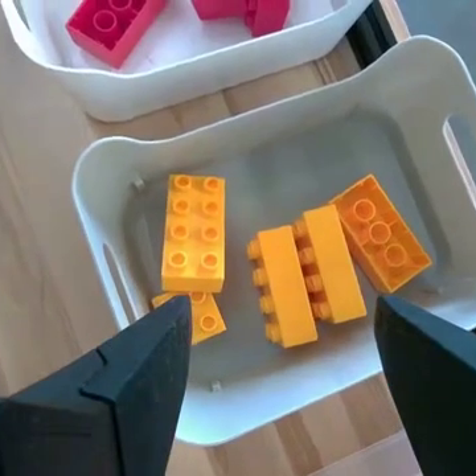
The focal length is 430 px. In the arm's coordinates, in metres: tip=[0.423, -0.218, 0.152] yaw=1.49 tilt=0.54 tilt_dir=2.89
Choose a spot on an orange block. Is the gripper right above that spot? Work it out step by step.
Orange block: at (208, 323)
Going straight down, the gripper lands at: (238, 311)
Offset right in the image ≈ -0.019 m
Offset up in the image ≈ -0.007 m
Image right, in the arm's axes = (cos(yaw), sin(yaw)) = (cos(1.49), sin(1.49)) = (0.081, 0.997)
Image up, in the arm's axes = (-sin(yaw), cos(yaw)) = (-0.997, 0.081)
Move = offset right × image right + offset up × image up = -0.019 × (0.081, 0.997) + (-0.007) × (-0.997, 0.081) = (0.005, -0.020) m
Goal = tip + move = (0.423, -0.218) + (0.005, -0.020) = (0.428, -0.238) m
Distance to move = √(0.005² + (-0.020)²) = 0.021 m
Lined up (within 0.02 m)? 0.021 ≥ 0.02, so no
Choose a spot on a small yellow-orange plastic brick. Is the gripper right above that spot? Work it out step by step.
Small yellow-orange plastic brick: at (273, 253)
Going straight down, the gripper lands at: (238, 311)
Offset right in the image ≈ 0.016 m
Offset up in the image ≈ 0.031 m
Image right, in the arm's axes = (cos(yaw), sin(yaw)) = (cos(1.49), sin(1.49)) = (0.081, 0.997)
Image up, in the arm's axes = (-sin(yaw), cos(yaw)) = (-0.997, 0.081)
Move = offset right × image right + offset up × image up = 0.016 × (0.081, 0.997) + 0.031 × (-0.997, 0.081) = (-0.030, 0.018) m
Goal = tip + move = (0.423, -0.218) + (-0.030, 0.018) = (0.393, -0.200) m
Distance to move = √((-0.030)² + 0.018²) = 0.035 m
Lined up (within 0.02 m)? 0.035 ≥ 0.02, so no
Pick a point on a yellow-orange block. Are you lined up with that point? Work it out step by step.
Yellow-orange block: at (385, 246)
Going straight down, the gripper lands at: (238, 311)
Offset right in the image ≈ 0.086 m
Offset up in the image ≈ 0.039 m
Image right, in the arm's axes = (cos(yaw), sin(yaw)) = (cos(1.49), sin(1.49)) = (0.081, 0.997)
Image up, in the arm's axes = (-sin(yaw), cos(yaw)) = (-0.997, 0.081)
Move = offset right × image right + offset up × image up = 0.086 × (0.081, 0.997) + 0.039 × (-0.997, 0.081) = (-0.032, 0.089) m
Goal = tip + move = (0.423, -0.218) + (-0.032, 0.089) = (0.391, -0.129) m
Distance to move = √((-0.032)² + 0.089²) = 0.095 m
Lined up (within 0.02 m)? 0.095 ≥ 0.02, so no
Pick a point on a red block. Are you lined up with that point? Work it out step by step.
Red block: at (109, 24)
Going straight down, the gripper lands at: (238, 311)
Offset right in the image ≈ -0.082 m
Offset up in the image ≈ 0.168 m
Image right, in the arm's axes = (cos(yaw), sin(yaw)) = (cos(1.49), sin(1.49)) = (0.081, 0.997)
Image up, in the arm's axes = (-sin(yaw), cos(yaw)) = (-0.997, 0.081)
Move = offset right × image right + offset up × image up = -0.082 × (0.081, 0.997) + 0.168 × (-0.997, 0.081) = (-0.174, -0.068) m
Goal = tip + move = (0.423, -0.218) + (-0.174, -0.068) = (0.249, -0.286) m
Distance to move = √((-0.174)² + (-0.068)²) = 0.187 m
Lined up (within 0.02 m)? 0.187 ≥ 0.02, so no
